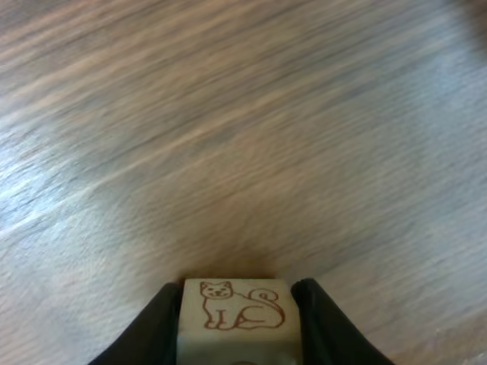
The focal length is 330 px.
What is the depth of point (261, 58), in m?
0.095
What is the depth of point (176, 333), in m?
0.082
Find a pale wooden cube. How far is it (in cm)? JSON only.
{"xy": [239, 319], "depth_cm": 7.9}
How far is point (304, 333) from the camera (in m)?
0.079
